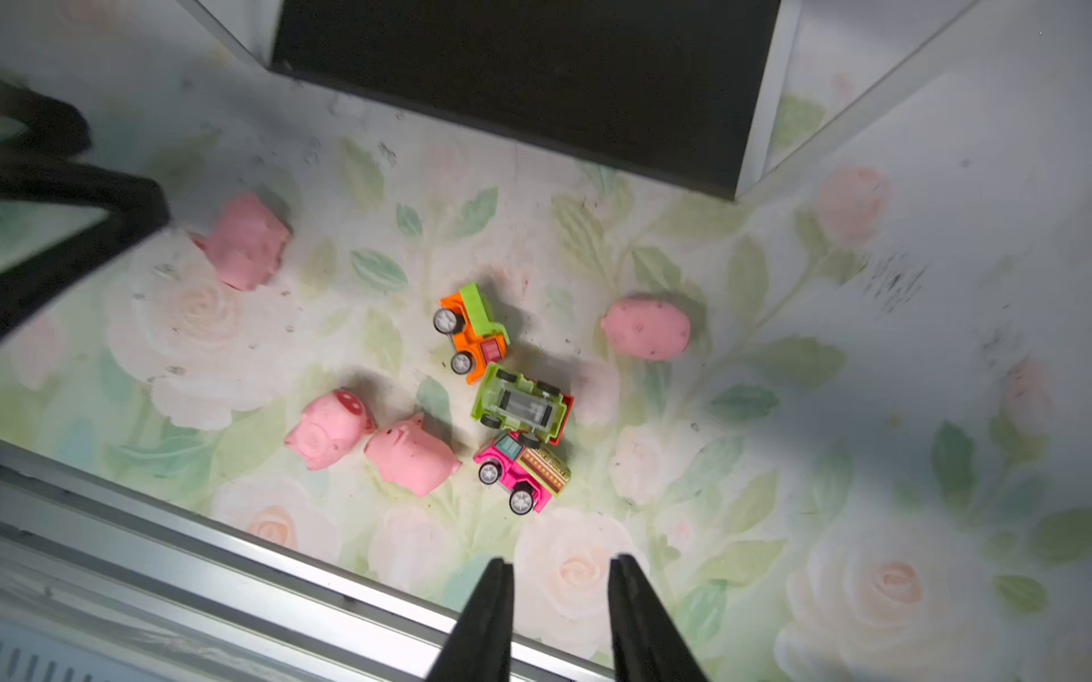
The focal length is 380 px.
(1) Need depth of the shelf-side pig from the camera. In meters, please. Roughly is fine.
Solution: approximately 0.21 metres
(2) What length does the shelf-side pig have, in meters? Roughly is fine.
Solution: approximately 0.05 metres
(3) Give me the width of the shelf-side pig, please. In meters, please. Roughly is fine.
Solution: approximately 0.03 metres
